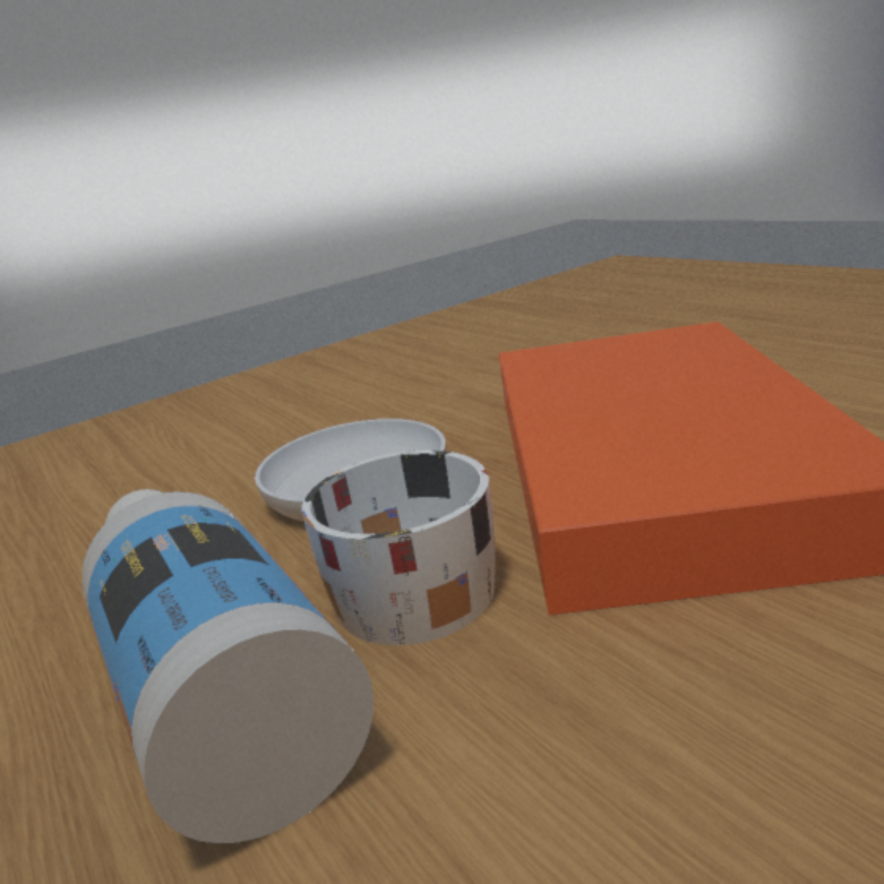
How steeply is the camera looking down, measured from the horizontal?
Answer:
around 23°
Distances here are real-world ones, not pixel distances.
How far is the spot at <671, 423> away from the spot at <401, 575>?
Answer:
around 13.8 centimetres
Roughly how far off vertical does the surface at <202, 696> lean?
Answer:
around 0°
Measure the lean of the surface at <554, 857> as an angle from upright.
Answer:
around 90°
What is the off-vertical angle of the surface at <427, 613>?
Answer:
around 6°
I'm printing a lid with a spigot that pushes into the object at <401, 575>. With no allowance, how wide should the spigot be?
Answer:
around 6.2 centimetres
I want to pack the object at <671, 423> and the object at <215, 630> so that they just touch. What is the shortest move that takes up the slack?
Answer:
around 7.6 centimetres
